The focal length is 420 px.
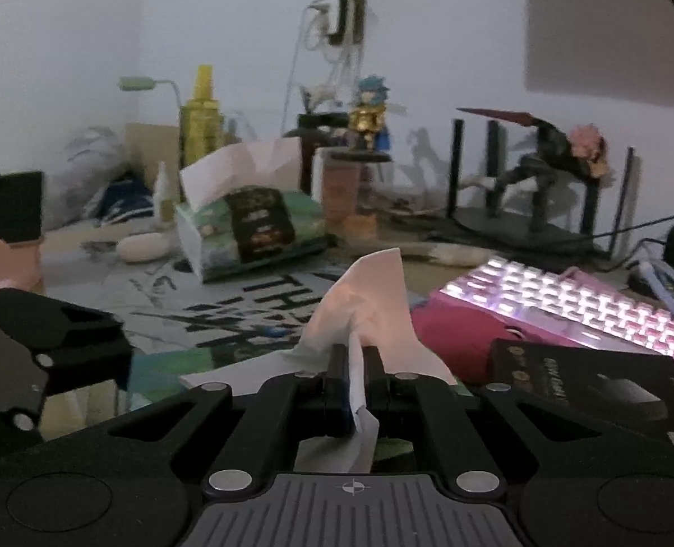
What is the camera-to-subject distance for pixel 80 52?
140.8 cm

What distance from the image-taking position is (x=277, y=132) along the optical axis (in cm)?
101.8

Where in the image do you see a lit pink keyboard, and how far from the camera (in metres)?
(640, 330), 0.252 metres

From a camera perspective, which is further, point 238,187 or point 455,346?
point 238,187

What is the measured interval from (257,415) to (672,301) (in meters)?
0.380

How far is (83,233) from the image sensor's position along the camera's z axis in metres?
0.485

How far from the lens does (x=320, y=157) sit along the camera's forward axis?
481 millimetres

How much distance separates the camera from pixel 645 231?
445 millimetres

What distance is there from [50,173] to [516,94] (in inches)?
71.72

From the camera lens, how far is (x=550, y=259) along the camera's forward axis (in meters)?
0.441

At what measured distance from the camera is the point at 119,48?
4.959 ft

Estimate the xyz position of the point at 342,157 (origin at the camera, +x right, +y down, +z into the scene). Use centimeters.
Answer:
(0.6, -13.3, 47.3)

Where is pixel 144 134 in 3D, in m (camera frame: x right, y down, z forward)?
(-0.872, -0.614, 1.676)

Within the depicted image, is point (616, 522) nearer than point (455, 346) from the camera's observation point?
Yes

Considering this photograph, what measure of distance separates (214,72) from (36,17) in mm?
1041

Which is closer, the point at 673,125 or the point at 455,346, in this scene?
the point at 455,346

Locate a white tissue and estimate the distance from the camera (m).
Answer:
(370,296), 0.154 m

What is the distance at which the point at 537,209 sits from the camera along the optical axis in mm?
514

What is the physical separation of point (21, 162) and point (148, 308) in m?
1.715

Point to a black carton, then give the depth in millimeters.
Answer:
(600,392), 175 millimeters
